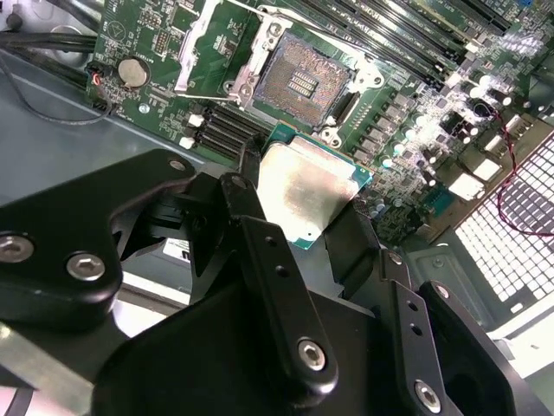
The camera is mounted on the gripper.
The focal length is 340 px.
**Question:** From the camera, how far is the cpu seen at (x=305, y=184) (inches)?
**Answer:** Approximately 5.8 inches.

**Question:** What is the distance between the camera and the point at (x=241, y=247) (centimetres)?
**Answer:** Around 8.7 centimetres.

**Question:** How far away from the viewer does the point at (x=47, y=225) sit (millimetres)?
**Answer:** It's roughly 66 millimetres from the lens.

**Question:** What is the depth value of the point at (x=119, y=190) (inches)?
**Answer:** 3.3 inches.

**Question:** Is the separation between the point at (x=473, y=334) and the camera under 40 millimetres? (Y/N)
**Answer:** N.

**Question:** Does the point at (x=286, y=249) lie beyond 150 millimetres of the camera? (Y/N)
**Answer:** N.

